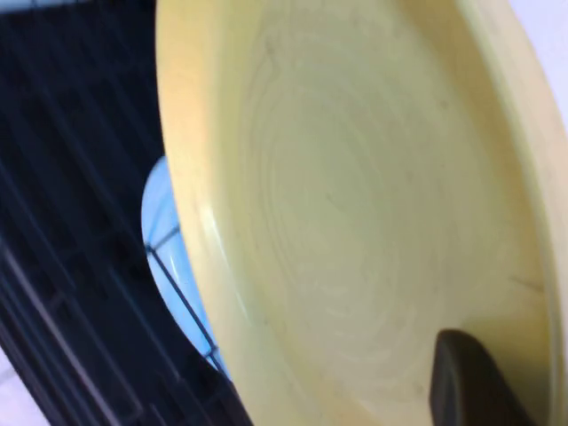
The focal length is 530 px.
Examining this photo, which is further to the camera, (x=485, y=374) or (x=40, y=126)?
(x=40, y=126)

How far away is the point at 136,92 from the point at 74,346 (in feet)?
0.74

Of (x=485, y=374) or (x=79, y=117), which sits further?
(x=79, y=117)

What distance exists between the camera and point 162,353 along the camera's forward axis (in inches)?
15.72

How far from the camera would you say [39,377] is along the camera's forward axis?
14.34 inches

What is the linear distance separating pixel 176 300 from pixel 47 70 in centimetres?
21.8

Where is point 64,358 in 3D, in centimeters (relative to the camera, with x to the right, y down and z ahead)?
(-14.6, 9.6, 37.1)

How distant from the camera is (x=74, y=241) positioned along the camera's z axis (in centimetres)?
39.7

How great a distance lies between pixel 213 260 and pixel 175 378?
187 mm

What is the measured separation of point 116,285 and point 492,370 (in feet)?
1.13

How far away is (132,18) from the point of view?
0.50 metres

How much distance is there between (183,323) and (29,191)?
5.83 inches

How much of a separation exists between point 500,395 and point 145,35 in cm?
48.3

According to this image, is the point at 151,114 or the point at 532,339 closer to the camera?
the point at 532,339

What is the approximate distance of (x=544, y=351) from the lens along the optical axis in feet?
0.34

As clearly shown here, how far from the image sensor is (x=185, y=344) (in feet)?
1.35

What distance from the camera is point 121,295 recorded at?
15.73 inches

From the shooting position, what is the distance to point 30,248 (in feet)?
1.24

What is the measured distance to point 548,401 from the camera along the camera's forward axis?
10.1 centimetres

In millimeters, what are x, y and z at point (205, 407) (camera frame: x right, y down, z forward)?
(-53, 141, 402)

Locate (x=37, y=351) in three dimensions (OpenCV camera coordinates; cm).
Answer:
(-16.3, 9.1, 36.8)
